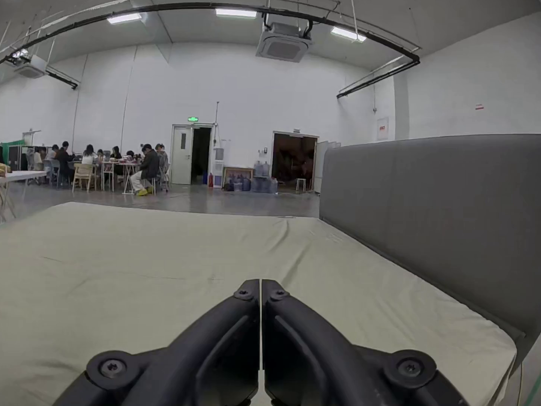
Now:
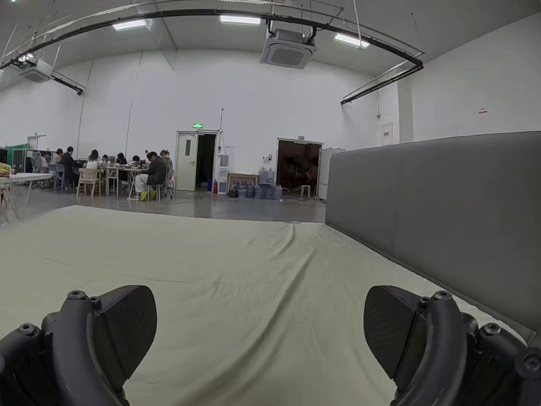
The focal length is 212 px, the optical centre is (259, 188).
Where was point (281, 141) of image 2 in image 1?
[276, 134]
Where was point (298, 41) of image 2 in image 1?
[295, 34]
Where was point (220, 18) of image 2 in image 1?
[216, 12]
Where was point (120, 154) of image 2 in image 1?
[115, 148]
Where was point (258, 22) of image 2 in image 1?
[254, 15]
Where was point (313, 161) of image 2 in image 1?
[309, 155]
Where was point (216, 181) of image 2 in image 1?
[212, 174]
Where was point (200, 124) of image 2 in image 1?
[195, 118]
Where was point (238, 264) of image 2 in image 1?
[232, 260]
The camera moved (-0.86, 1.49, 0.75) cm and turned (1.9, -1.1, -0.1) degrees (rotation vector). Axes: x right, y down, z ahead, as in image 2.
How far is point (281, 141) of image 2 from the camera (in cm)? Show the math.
Same point in image 1: (276, 134)
Lens distortion: small
With the camera's turn undone = (276, 134) rotated by (-1.9, 1.1, 0.1) degrees = (280, 141)
Parallax in x = 280 - 281 = -1 px, too small to triangulate
Estimated depth: about 745.6 cm
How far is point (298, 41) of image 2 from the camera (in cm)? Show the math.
Same point in image 1: (295, 34)
Lens distortion: too large to triangulate
Estimated depth: about 340.0 cm
